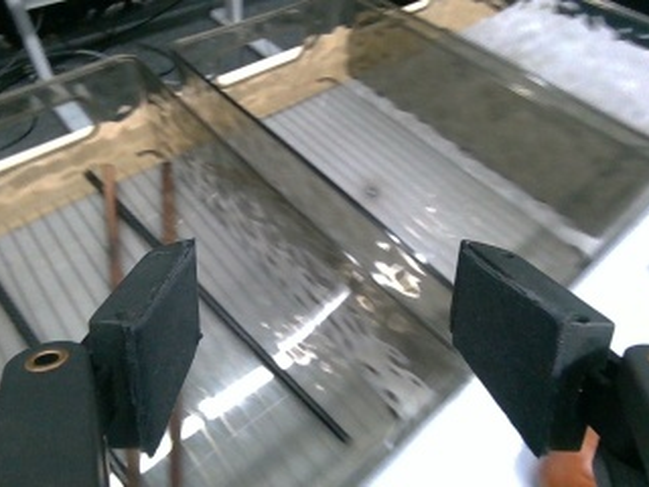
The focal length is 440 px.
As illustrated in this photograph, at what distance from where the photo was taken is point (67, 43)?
149.2 centimetres

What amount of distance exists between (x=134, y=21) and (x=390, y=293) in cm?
185.8

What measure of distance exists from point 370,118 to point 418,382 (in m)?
0.219

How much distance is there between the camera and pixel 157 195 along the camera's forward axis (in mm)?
291

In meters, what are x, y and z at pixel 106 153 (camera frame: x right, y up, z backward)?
(-0.150, 0.062, -0.290)

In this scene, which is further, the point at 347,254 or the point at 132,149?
the point at 132,149

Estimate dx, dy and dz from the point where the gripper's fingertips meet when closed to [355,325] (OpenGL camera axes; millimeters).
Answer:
(17, -38, -135)

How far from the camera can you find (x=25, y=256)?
0.250 metres

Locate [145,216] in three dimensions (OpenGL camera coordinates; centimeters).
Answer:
(-11.8, 1.8, -28.0)

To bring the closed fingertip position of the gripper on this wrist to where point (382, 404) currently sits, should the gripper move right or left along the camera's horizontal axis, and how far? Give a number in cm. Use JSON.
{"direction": "right", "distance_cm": 2.9}

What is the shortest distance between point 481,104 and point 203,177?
0.641 ft

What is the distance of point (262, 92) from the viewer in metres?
0.347

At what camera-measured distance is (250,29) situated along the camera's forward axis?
308 millimetres

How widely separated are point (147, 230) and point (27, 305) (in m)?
0.078

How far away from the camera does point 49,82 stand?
0.238m

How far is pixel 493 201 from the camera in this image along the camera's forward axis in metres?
0.323

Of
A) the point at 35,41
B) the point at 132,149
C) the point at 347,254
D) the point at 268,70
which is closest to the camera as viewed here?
the point at 347,254

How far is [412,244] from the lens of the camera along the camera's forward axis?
292 mm

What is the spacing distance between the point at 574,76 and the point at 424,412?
1.133 feet

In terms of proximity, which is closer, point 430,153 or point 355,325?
point 355,325

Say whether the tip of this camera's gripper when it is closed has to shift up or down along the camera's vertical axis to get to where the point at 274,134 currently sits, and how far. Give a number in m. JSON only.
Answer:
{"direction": "up", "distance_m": 0.064}

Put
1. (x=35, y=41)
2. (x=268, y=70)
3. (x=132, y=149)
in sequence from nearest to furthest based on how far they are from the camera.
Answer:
(x=132, y=149) < (x=268, y=70) < (x=35, y=41)

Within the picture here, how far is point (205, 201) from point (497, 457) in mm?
217

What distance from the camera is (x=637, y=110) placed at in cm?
38.3

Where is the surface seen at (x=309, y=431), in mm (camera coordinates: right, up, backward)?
(-8, -91, -213)

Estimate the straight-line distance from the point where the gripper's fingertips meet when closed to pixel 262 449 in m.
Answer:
0.131

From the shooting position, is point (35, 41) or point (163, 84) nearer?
point (163, 84)
